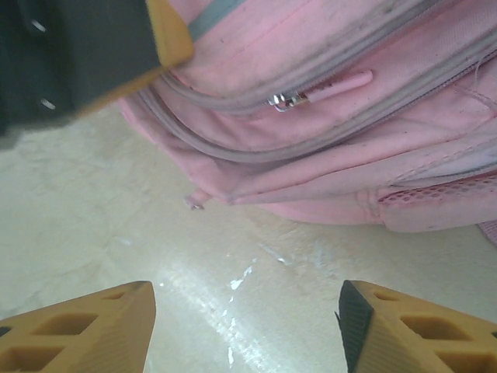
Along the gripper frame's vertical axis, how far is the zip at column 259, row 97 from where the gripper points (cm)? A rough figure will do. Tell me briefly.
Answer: It's 5 centimetres up in the gripper's frame.
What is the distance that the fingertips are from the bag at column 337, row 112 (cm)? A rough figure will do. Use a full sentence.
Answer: The separation between the fingertips and the bag at column 337, row 112 measures 8 centimetres.
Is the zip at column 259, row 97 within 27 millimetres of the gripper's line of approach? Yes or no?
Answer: No.
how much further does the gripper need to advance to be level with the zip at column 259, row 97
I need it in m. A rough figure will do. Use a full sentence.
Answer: Depth-wise, along the approach, the zip at column 259, row 97 lies in front of the fingers by 0.07 metres.
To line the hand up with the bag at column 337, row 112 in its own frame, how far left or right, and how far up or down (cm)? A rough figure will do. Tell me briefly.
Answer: Go 4 centimetres to the right and 4 centimetres up.
